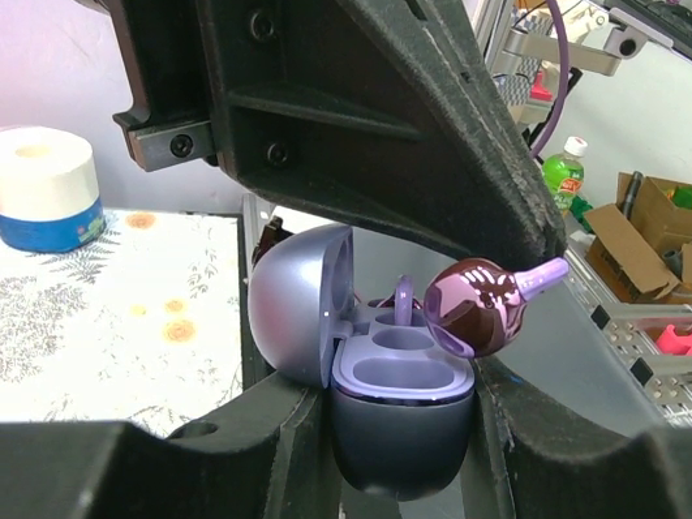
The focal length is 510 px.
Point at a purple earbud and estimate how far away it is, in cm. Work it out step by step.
Location: (476, 300)
Endpoints: (496, 265), (496, 351)
Size in pixels = 351 − 265 = 86 px
True size ≈ 1.6 cm
Distance = focal length × true size ÷ size in pixels = 510 × 1.6 ÷ 86 = 9.5 cm
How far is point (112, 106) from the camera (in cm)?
65.1
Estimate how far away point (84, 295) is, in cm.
55.9
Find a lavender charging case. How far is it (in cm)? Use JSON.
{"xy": [400, 394], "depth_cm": 8.6}
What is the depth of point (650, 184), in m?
2.117
